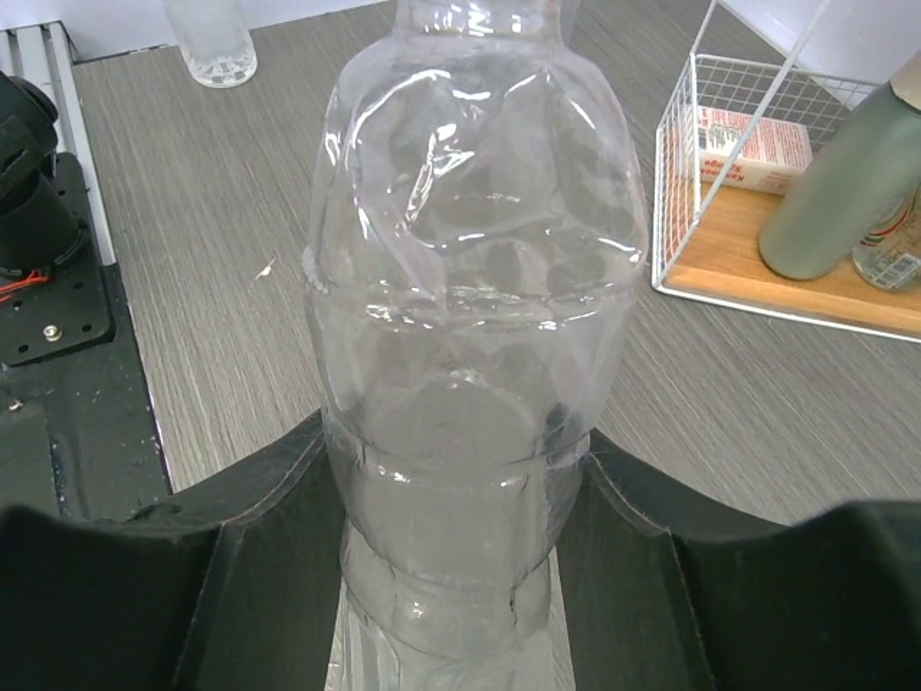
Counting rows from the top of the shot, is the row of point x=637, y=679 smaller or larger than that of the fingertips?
larger
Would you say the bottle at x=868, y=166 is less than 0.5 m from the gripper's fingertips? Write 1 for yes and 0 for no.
1
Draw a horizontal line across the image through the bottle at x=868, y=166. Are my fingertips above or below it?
below
